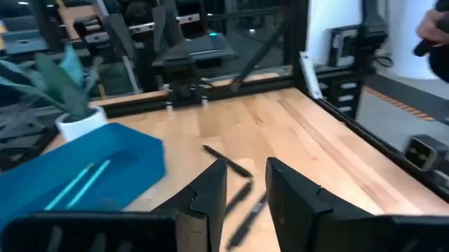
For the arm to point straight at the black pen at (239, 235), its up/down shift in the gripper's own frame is 18.1 cm down.
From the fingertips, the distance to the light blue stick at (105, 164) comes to 44.4 cm.
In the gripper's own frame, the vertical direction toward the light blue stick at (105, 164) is down.
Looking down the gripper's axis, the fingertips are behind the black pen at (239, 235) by 13.7 cm.
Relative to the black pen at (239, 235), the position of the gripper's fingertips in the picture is higher.
